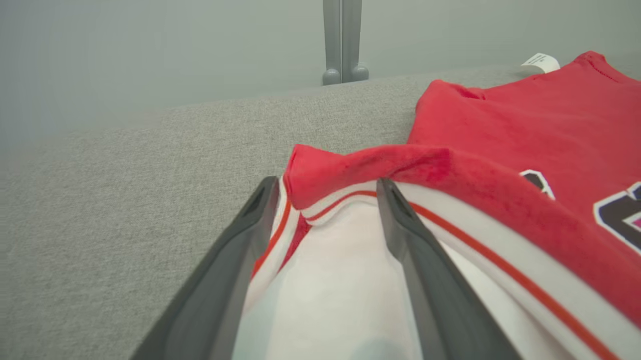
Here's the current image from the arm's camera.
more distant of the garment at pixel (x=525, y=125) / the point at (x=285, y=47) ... point at (x=285, y=47)
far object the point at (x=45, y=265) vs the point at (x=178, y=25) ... point at (x=178, y=25)
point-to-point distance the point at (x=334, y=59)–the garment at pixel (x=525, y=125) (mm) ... 436
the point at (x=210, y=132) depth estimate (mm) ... 206
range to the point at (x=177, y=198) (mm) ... 157
